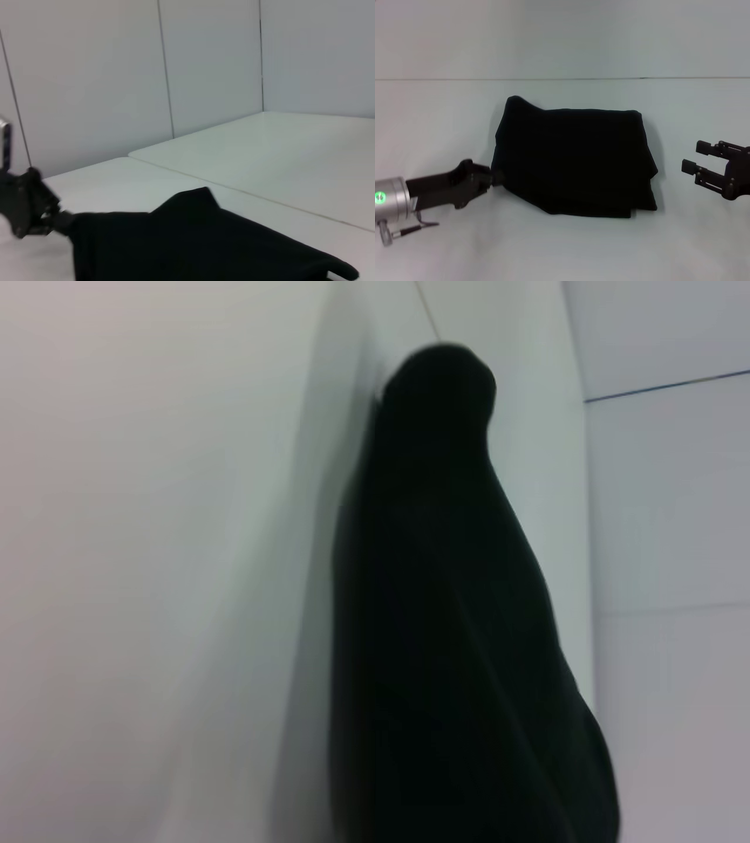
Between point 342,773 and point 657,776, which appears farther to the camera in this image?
point 657,776

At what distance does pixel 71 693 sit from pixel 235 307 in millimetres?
120

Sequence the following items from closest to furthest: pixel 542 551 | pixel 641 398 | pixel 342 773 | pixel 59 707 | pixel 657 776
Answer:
pixel 59 707 → pixel 342 773 → pixel 542 551 → pixel 657 776 → pixel 641 398

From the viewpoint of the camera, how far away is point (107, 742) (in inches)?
5.50

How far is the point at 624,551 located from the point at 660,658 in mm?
166

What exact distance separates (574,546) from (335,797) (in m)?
0.705

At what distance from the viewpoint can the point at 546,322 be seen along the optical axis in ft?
2.698

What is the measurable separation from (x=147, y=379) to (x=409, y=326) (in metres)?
0.217

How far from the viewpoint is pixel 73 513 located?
0.139 m

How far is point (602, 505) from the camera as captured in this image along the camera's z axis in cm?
107.0

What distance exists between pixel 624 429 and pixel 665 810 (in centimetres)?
56.6

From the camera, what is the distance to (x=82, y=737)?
13.4 centimetres

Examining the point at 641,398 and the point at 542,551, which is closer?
the point at 542,551

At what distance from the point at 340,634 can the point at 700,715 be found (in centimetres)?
78.5

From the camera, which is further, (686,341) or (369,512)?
(686,341)

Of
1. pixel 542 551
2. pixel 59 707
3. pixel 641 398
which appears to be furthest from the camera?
pixel 641 398

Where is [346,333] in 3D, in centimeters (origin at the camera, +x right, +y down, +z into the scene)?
(-0.8, -9.0, 27.7)

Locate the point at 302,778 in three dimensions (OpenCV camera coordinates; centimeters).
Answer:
(-1.8, 6.2, 20.7)

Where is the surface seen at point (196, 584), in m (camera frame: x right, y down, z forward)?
(-0.041, 0.004, 0.171)

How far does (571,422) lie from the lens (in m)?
0.954

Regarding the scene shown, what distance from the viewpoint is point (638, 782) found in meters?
0.879

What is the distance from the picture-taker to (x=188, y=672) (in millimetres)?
165

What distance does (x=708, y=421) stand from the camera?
1056 mm
